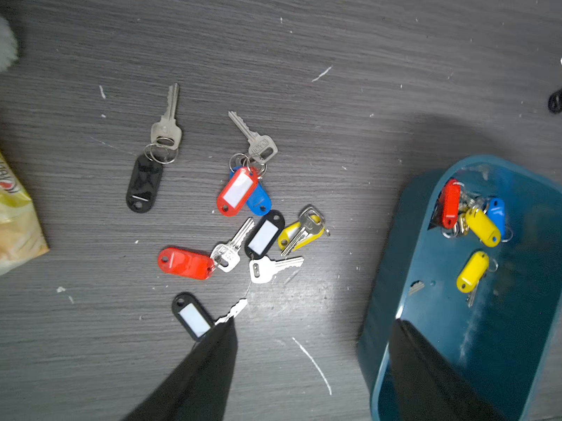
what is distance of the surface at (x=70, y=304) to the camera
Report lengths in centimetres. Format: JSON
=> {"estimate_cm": 22.7}
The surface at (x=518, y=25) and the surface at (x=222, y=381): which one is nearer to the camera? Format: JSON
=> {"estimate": "surface at (x=222, y=381)"}
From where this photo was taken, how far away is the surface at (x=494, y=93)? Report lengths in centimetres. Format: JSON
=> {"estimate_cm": 23.2}
